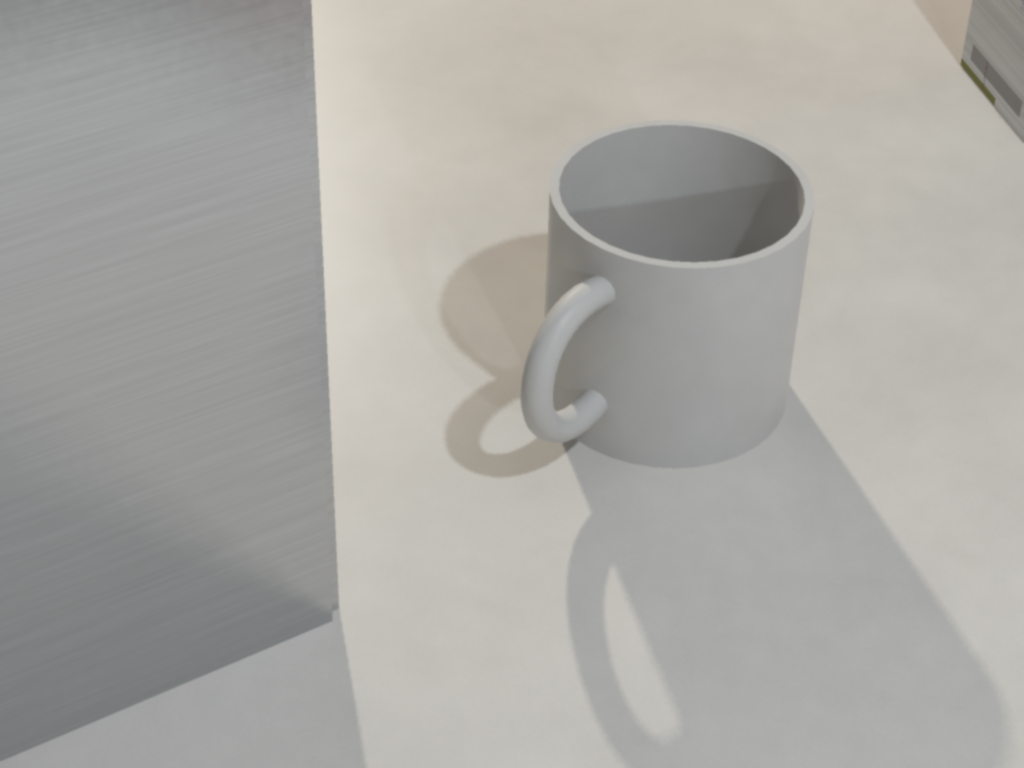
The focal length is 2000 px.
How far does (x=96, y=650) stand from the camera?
545mm

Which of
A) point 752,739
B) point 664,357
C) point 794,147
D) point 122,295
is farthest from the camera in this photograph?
point 794,147

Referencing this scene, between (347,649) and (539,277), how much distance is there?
194 mm

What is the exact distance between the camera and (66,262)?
1.534ft

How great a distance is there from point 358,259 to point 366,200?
39 millimetres

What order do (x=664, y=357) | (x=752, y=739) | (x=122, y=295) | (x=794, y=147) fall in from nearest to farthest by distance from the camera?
(x=122, y=295) < (x=752, y=739) < (x=664, y=357) < (x=794, y=147)

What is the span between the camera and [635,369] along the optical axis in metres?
0.63

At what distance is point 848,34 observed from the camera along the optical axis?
87.1cm

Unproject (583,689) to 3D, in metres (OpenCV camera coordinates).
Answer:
(0.020, 0.088, 0.574)

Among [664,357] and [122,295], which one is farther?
[664,357]

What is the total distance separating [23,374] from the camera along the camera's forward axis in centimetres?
47.9

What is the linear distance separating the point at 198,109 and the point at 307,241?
5.4cm

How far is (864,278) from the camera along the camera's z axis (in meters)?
0.73

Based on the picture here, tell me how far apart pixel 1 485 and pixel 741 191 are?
28.1 cm

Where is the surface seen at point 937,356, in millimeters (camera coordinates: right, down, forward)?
(148, -10, 697)

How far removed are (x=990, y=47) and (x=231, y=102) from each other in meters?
0.45

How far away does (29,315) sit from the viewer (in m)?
0.47

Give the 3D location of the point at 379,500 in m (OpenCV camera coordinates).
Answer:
(-0.042, 0.037, 0.634)

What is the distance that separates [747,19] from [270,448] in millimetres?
420

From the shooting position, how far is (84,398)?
1.619 ft

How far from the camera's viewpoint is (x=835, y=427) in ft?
2.19

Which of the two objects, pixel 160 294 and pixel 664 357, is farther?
pixel 664 357

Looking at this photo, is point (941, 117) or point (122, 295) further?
point (941, 117)
